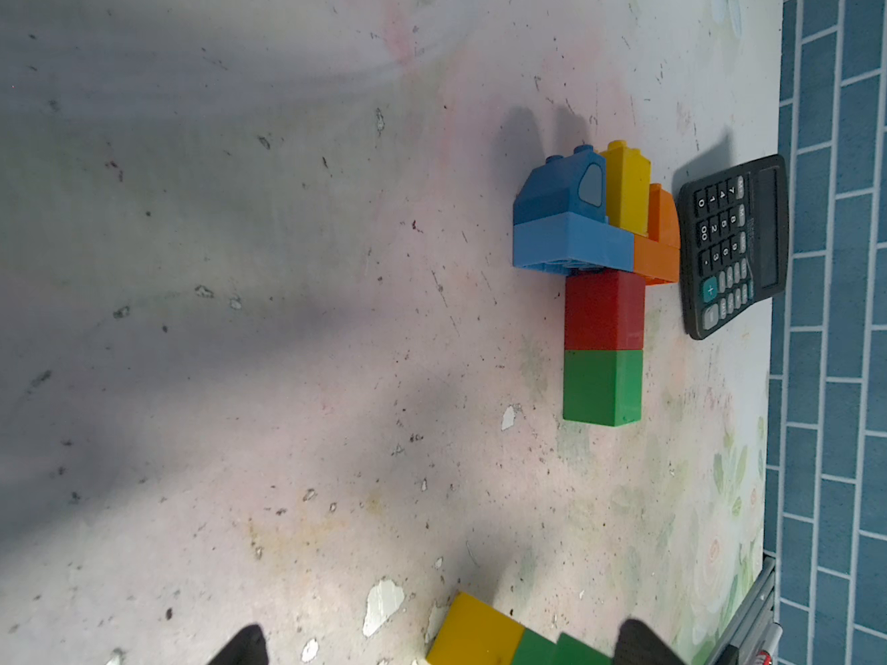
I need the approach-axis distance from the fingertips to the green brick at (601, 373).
Approx. 15.3 centimetres.

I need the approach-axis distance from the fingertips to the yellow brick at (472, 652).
Approx. 5.5 centimetres.

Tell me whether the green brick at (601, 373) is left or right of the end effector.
For the green brick at (601, 373), it's right.

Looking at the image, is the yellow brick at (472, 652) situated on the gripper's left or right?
That's right.

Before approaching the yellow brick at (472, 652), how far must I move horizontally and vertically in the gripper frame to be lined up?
Go 1.3 centimetres to the right and 9.2 centimetres down.

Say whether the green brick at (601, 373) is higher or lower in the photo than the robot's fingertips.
The green brick at (601, 373) is higher in the photo.

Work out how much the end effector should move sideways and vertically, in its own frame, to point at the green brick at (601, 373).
To line the gripper up with the green brick at (601, 373) in its own frame, it should move 8.6 centimetres to the right and 2.1 centimetres down.

